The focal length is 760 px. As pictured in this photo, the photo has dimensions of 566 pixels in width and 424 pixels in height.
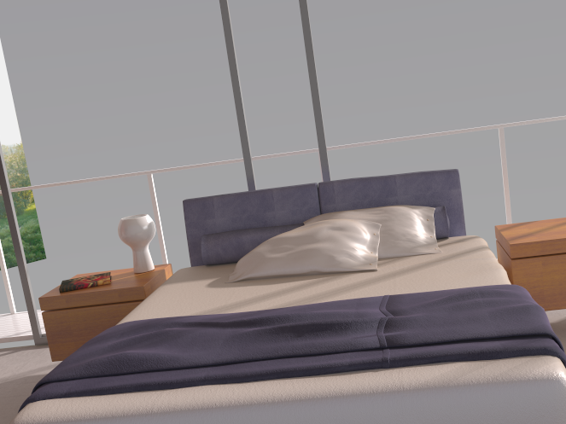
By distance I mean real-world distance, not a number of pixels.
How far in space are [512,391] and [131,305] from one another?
2.58 metres

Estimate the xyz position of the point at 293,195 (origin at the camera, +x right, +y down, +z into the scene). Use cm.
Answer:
(6, -10, 456)

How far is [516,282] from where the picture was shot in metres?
3.98

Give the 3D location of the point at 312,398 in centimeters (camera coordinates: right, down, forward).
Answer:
(9, 58, 232)

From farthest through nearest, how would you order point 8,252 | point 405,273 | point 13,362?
point 8,252, point 13,362, point 405,273

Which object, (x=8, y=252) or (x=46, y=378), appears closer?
(x=46, y=378)

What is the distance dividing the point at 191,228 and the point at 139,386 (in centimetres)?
213

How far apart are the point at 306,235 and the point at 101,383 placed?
5.41 feet

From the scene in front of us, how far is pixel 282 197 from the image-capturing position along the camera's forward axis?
4.58 metres

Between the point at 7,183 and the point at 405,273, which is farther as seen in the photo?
the point at 7,183

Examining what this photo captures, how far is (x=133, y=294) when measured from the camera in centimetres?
427

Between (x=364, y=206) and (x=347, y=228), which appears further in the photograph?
(x=364, y=206)

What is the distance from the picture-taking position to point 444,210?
14.1 feet

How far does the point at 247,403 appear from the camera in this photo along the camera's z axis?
2.35m

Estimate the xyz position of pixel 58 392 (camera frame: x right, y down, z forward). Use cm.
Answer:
(-79, 63, 266)

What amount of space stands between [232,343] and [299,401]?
23.2 inches

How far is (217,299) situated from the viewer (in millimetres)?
3696

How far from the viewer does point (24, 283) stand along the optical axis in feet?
17.7

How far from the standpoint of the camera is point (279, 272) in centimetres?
392

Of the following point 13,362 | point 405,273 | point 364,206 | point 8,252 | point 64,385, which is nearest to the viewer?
point 64,385

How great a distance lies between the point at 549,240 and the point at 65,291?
8.89 ft

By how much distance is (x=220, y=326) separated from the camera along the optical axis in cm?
308

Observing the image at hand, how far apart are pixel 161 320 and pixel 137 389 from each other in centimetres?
77
